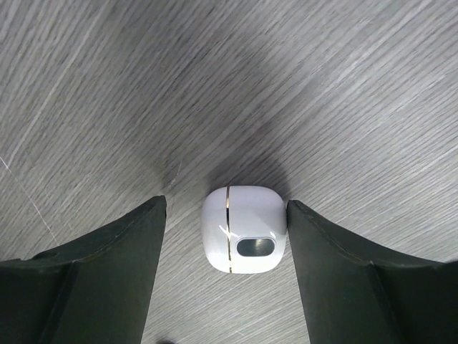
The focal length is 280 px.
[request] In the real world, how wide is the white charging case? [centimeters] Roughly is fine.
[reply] 4 centimetres
